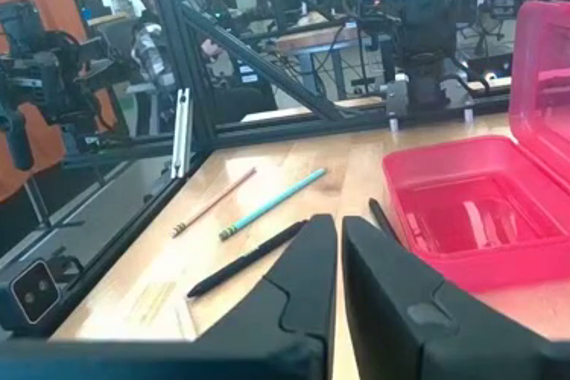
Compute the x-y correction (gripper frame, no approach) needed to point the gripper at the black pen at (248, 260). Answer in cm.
You'd move 5.5 cm left and 19.2 cm down.
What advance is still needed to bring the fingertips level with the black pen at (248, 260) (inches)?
Close to 11.8 in.
